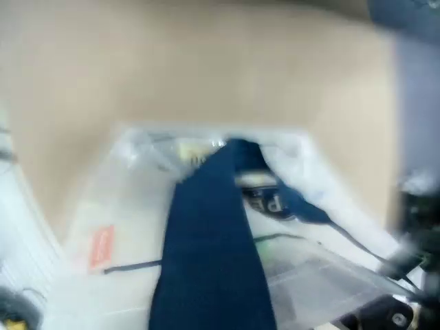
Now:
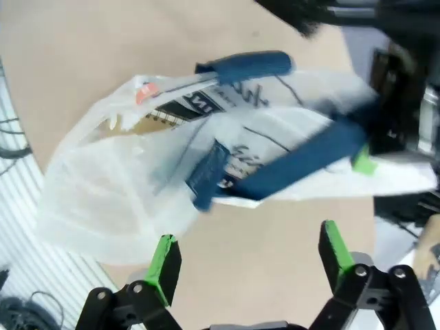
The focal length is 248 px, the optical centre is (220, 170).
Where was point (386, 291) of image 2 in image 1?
on the gripper
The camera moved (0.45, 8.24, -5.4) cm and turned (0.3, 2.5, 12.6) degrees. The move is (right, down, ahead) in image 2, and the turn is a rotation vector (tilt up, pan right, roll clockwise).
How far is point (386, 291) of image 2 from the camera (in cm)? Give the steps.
In image 1: it moves with the camera, so can't triangulate
Depth ≈ 7.8 cm
